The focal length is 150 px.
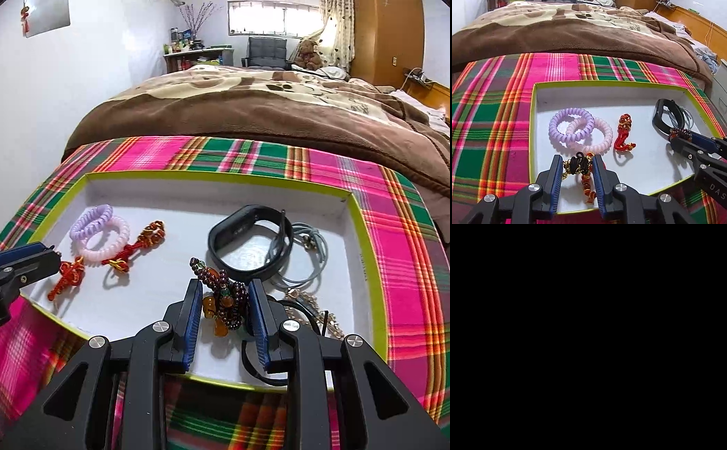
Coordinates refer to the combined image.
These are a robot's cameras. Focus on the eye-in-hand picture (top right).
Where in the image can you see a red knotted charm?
(625, 135)

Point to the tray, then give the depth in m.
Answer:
(604, 83), 0.207 m

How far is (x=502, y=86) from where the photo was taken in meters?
0.212

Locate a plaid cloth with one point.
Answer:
(483, 120)

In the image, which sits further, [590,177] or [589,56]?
[589,56]

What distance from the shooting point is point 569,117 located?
18.6 centimetres

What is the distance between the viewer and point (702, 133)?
21.5cm

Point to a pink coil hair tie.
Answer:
(592,135)

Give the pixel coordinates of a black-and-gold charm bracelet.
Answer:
(580, 166)

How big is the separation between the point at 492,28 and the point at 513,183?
0.697 meters

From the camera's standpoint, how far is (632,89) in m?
0.222

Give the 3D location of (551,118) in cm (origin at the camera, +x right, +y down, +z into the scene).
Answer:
(-4.9, 0.8, 18.4)

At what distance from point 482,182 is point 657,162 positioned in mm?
203

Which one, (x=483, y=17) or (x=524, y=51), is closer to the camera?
(x=524, y=51)

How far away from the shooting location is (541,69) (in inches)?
10.18

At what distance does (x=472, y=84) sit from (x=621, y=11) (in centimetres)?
134.0

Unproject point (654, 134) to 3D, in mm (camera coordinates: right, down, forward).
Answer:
(92, 30, 195)

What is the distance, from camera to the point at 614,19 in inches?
35.75

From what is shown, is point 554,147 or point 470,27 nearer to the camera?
point 554,147

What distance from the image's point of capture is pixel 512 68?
248mm

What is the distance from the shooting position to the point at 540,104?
0.626 feet

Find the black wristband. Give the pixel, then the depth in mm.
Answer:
(658, 116), 197 mm

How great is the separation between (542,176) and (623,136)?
0.110 metres
